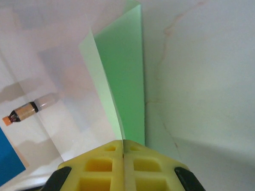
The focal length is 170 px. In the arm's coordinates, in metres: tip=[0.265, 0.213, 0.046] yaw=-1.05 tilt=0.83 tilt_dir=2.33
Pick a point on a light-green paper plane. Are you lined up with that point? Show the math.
Light-green paper plane: at (126, 71)
Where the gripper would land if it went straight down: (161, 116)
Offset right in the picture ≈ -0.033 m
Offset up in the picture ≈ 0.023 m
Picture right, in the arm's axes = (cos(yaw), sin(yaw)) = (cos(-1.05), sin(-1.05)) = (0.498, -0.867)
Picture up, in the arm's axes = (-sin(yaw), cos(yaw)) = (0.867, 0.498)
Move = offset right · picture right + offset up · picture up = -0.033 · (0.498, -0.867) + 0.023 · (0.867, 0.498) = (0.004, 0.040) m
Goal = tip + move = (0.265, 0.213) + (0.004, 0.040) = (0.269, 0.253) m
Distance to move = √(0.004² + 0.040²) = 0.040 m
Lined up (within 0.02 m)? 0.040 ≥ 0.02, so no
